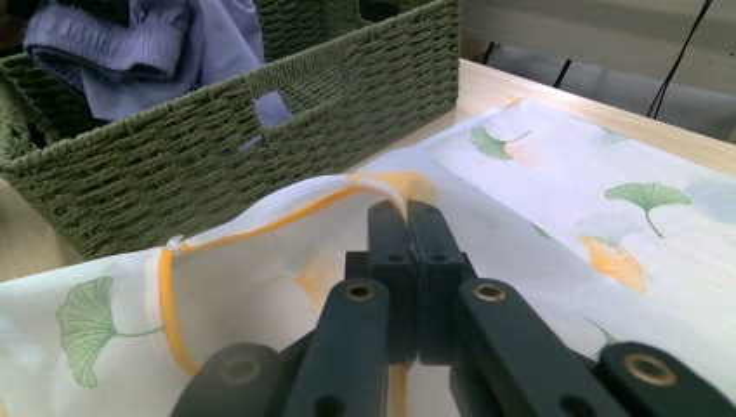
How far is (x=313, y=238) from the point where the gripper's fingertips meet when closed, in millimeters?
73

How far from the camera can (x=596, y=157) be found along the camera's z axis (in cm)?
33.8

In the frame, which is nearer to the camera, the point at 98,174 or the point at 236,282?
the point at 236,282

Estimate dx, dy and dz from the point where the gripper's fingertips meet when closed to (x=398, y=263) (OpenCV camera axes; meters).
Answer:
(-0.002, 0.005, -0.033)

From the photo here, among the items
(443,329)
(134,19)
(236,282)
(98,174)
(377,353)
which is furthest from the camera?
(134,19)

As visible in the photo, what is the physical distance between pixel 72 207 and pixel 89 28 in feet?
0.569

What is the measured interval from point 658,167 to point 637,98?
4.547 feet

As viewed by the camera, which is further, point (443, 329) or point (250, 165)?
point (250, 165)

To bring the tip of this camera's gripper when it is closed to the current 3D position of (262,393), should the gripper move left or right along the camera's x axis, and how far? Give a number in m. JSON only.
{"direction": "left", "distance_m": 0.023}

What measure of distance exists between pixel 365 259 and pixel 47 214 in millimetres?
246

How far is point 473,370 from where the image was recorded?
68 mm

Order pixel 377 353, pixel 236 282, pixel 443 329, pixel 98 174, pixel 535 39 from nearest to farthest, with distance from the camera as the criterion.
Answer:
pixel 377 353 → pixel 443 329 → pixel 236 282 → pixel 98 174 → pixel 535 39

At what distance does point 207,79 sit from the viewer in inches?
13.97

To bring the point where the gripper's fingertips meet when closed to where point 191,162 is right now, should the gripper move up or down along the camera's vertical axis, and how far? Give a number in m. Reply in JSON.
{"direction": "up", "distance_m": 0.039}

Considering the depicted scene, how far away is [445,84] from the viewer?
0.397 m

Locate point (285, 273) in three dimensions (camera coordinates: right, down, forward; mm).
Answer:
(-39, 31, 181)

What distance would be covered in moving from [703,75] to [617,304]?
119.5 centimetres

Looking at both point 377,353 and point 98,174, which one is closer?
point 377,353

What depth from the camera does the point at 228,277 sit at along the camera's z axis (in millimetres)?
180

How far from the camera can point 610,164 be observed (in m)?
0.330

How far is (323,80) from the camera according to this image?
1.667ft

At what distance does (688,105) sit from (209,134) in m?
1.471

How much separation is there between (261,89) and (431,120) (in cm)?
20.0

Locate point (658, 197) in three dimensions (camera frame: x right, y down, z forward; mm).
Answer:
(230, -8, 295)

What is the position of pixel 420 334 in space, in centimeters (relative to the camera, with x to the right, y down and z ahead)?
(1.2, 2.7, 8.1)

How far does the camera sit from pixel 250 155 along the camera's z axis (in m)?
0.297

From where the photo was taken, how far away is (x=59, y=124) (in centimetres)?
41.5
